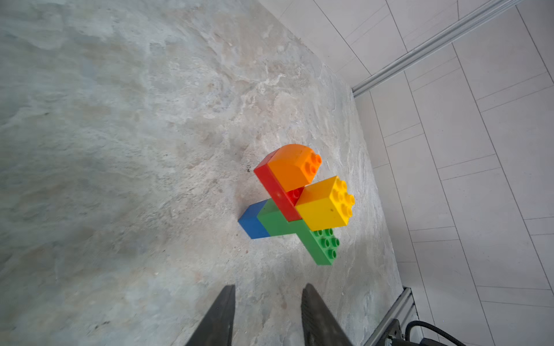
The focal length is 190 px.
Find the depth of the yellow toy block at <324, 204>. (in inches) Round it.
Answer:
The depth is 7 in.
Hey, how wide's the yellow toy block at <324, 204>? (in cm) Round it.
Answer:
The yellow toy block at <324, 204>: about 5 cm.
